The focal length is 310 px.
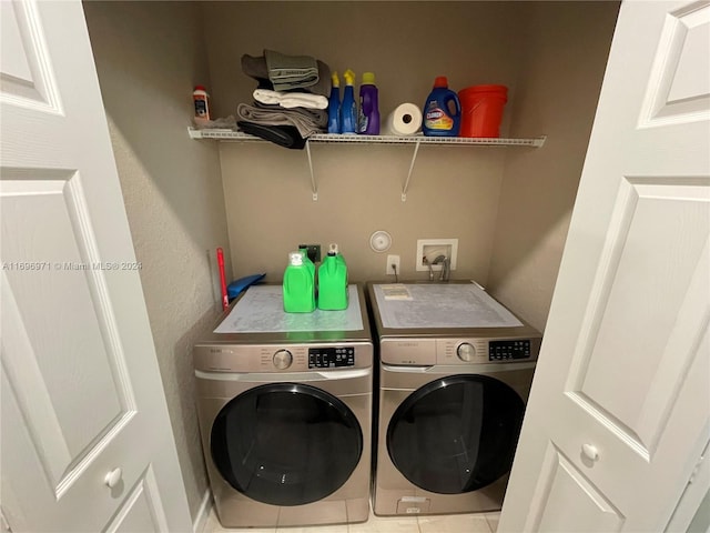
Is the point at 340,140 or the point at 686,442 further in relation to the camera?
the point at 340,140

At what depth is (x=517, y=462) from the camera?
3.55ft

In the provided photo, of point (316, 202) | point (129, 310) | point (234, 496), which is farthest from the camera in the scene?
point (316, 202)

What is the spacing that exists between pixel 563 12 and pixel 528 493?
193 cm

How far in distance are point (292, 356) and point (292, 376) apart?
0.08 metres

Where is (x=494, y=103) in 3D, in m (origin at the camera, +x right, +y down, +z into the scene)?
(0.65, -0.75, 1.45)

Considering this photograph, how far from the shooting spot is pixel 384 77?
1.68 m

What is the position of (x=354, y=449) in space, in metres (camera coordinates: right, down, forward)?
(0.00, 0.77, 1.32)

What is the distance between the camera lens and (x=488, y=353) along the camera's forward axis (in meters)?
1.25

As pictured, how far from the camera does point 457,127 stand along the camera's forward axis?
1.48 meters

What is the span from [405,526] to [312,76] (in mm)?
2135

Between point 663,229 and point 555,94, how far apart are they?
1.12 meters

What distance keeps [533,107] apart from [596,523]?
1673mm

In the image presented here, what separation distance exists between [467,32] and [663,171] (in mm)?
1473

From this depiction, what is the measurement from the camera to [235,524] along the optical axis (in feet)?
4.88

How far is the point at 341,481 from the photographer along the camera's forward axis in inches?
54.5

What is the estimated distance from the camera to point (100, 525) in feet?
2.18

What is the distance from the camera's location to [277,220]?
1869mm

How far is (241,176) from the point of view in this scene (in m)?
1.78

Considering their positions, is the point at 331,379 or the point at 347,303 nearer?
the point at 331,379

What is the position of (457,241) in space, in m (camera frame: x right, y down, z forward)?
(0.65, -0.16, 1.98)

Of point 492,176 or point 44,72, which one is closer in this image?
point 44,72

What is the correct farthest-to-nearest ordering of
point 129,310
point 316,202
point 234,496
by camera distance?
point 316,202, point 234,496, point 129,310
